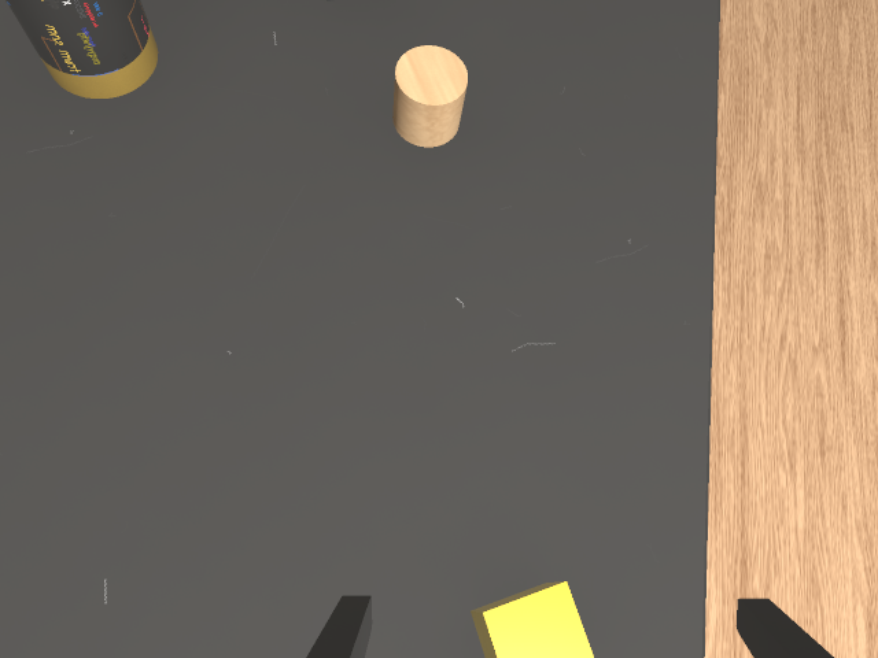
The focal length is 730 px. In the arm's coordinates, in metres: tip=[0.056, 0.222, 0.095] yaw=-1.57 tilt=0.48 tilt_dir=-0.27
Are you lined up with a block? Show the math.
Block: at (532, 625)
Spot straight below the gripper: (474, 605)
Error right in the image: about 0.015 m
Error up in the image: about -0.006 m
Image right, in the arm's axes = (cos(yaw), sin(yaw)) = (cos(-1.57), sin(-1.57)) = (0.001, -1.000)
Image up, in the arm's axes = (-sin(yaw), cos(yaw)) = (1.000, 0.001)
Move = error right * image right + error up * image up = 0.015 * (0.001, -1.000) + (-0.006) * (1.000, 0.001) = (-0.006, -0.015) m
Target = tip + move = (0.056, 0.222) + (-0.006, -0.015) = (0.050, 0.207) m
Distance to move = sqrt((-0.006)^2 + (-0.015)^2) = 0.016 m
Lined up (within 0.02 m)? 0.016 < 0.02, so yes
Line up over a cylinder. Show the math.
Cylinder: at (428, 95)
Spot straight below the gripper: (474, 605)
Error right in the image: about -0.024 m
Error up in the image: about 0.200 m
Image right, in the arm's axes = (cos(yaw), sin(yaw)) = (cos(-1.57), sin(-1.57)) = (0.001, -1.000)
Image up, in the arm's axes = (-sin(yaw), cos(yaw)) = (1.000, 0.001)
Move = error right * image right + error up * image up = -0.024 * (0.001, -1.000) + 0.200 * (1.000, 0.001) = (0.200, 0.024) m
Target = tip + move = (0.056, 0.222) + (0.200, 0.024) = (0.256, 0.246) m
Distance to move = sqrt(0.200^2 + 0.024^2) = 0.201 m
Lined up before moving (within 0.02 m)? 0.201 >= 0.02, so no
